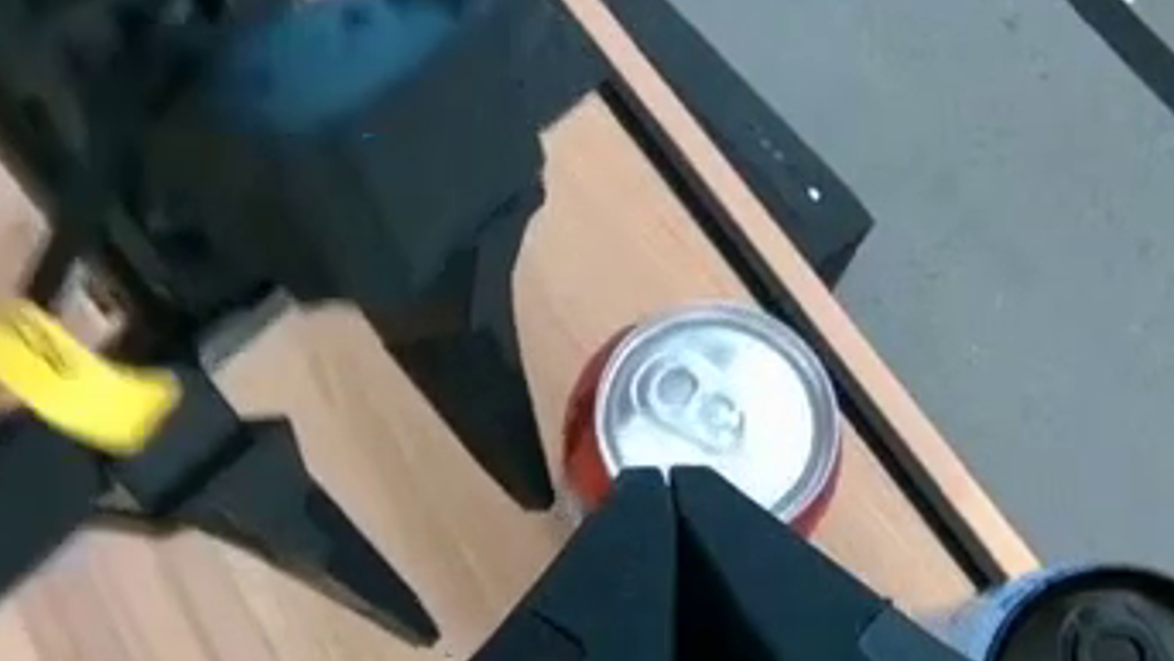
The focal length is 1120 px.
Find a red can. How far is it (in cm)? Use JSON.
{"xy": [706, 385], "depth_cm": 25.3}
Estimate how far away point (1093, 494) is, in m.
1.30
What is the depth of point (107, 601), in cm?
38.6
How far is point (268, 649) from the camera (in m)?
0.38
